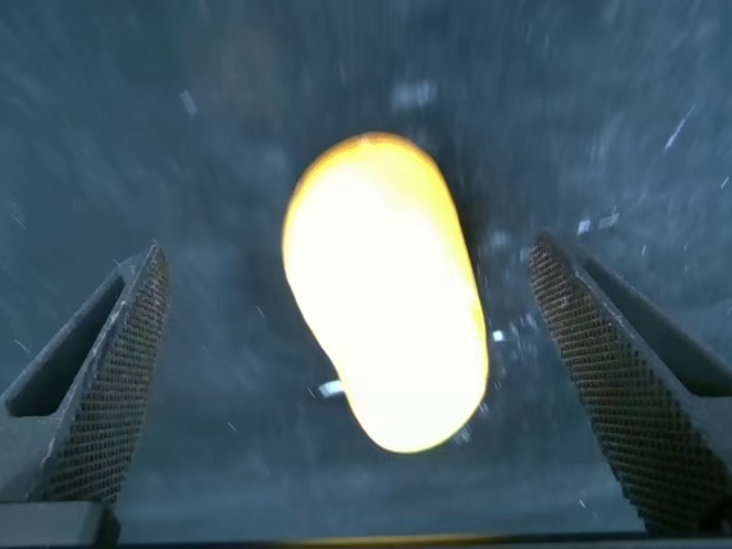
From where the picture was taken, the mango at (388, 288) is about 5.9 inches away.
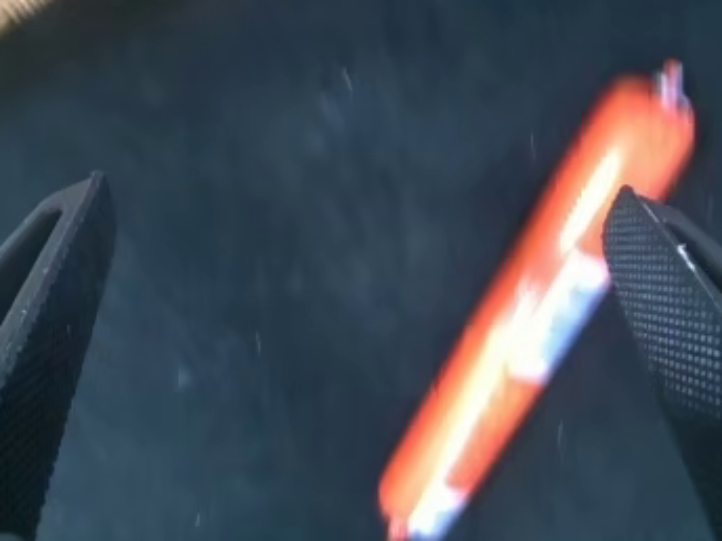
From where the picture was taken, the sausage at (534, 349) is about 8.5 inches away.
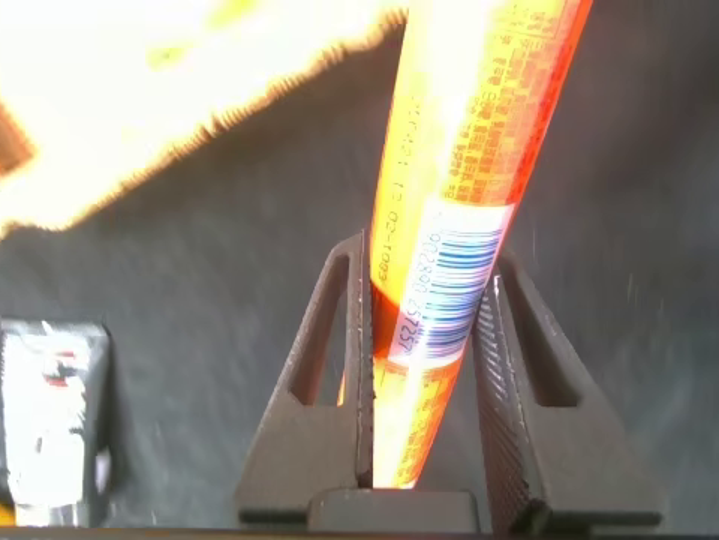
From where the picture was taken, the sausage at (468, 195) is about 3.5 inches away.
